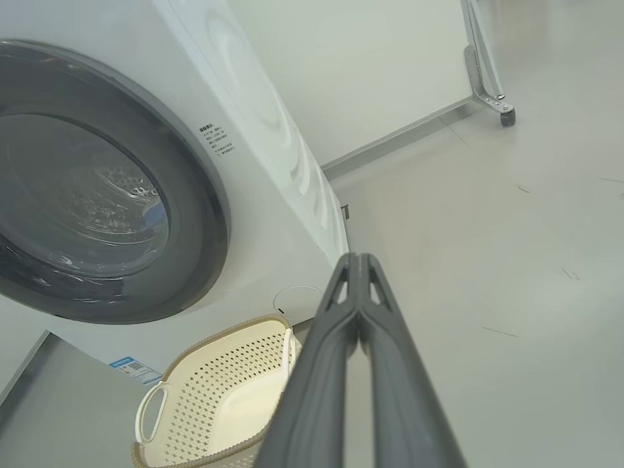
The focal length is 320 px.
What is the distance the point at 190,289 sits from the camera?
572mm

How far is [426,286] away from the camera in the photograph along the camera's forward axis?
662mm

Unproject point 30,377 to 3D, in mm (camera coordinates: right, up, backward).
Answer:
(-1039, -532, -1210)

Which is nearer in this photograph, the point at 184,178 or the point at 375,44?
the point at 184,178

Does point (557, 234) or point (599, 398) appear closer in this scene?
point (599, 398)

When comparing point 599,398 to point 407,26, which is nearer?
point 599,398

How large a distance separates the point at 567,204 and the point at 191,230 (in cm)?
74.8

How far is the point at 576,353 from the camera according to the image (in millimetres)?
422

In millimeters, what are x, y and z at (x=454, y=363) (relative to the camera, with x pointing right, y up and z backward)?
(238, -217, -507)

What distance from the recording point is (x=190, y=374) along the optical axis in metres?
0.64

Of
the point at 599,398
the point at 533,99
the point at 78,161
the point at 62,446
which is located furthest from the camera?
the point at 533,99

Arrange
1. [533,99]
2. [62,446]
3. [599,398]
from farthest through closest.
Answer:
[533,99] > [62,446] > [599,398]

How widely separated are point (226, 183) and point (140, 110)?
141 millimetres

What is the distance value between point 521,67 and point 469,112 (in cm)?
36.0

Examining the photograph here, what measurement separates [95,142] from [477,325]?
0.68 metres

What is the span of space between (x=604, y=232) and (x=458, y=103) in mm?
697

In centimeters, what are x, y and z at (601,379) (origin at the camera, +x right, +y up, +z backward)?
(39.8, -20.0, -38.2)

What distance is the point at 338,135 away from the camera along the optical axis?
1.12 metres

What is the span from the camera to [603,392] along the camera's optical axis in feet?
1.21

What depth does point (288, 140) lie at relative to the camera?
0.75 m

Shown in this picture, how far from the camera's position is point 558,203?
0.66 metres

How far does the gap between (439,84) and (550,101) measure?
1.167 ft

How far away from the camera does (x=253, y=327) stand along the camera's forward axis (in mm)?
618
